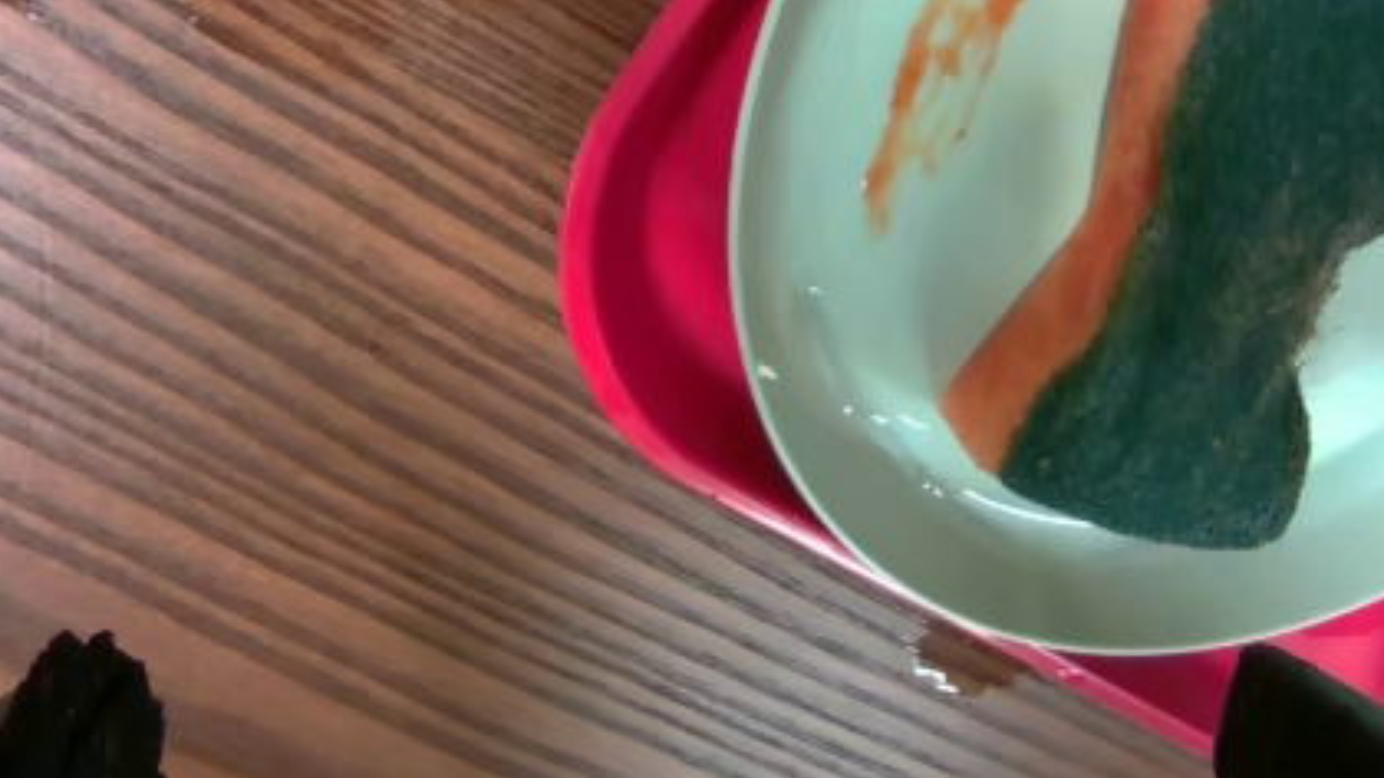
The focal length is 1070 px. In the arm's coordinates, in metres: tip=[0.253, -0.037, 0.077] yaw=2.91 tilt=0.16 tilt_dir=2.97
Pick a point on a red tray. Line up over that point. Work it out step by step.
Red tray: pixel (644, 222)
Where the gripper would land: (607, 351)
Gap right in the image ≈ 0.007 m
Gap up in the image ≈ 0.016 m
Image right, in the arm's axes = (cos(yaw), sin(yaw)) = (cos(2.91), sin(2.91)) = (-0.973, 0.230)
Image up, in the arm's axes = (-sin(yaw), cos(yaw)) = (-0.230, -0.973)
Move = gap right * image right + gap up * image up = 0.007 * (-0.973, 0.230) + 0.016 * (-0.230, -0.973) = (-0.010, -0.014) m
Target = tip + move = (0.253, -0.037) + (-0.010, -0.014) = (0.243, -0.051) m
Length of the move = sqrt((-0.010)^2 + (-0.014)^2) = 0.017 m
Already lined up (within 0.02 m)? 0.017 < 0.02, so yes
